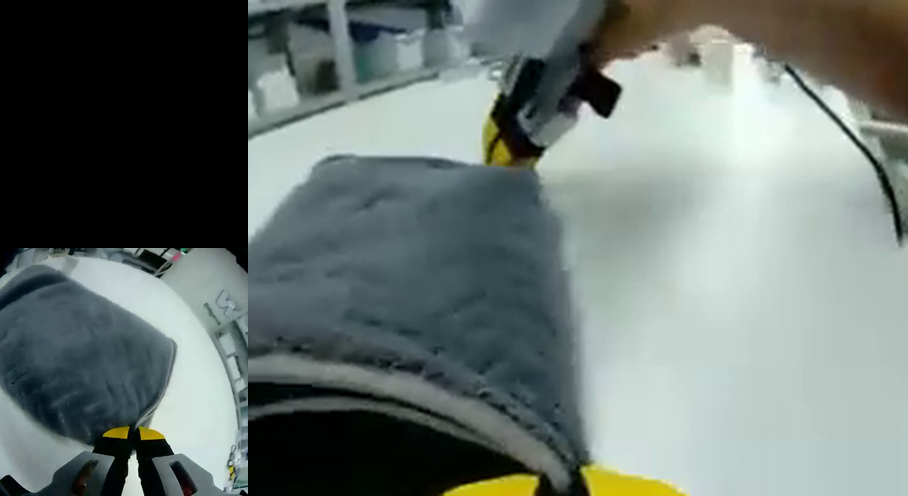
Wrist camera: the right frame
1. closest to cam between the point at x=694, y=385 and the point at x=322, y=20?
The point at x=694, y=385
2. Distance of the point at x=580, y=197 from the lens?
Roughly 0.347 m
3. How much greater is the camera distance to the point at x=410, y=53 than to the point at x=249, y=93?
Roughly 0.813 m
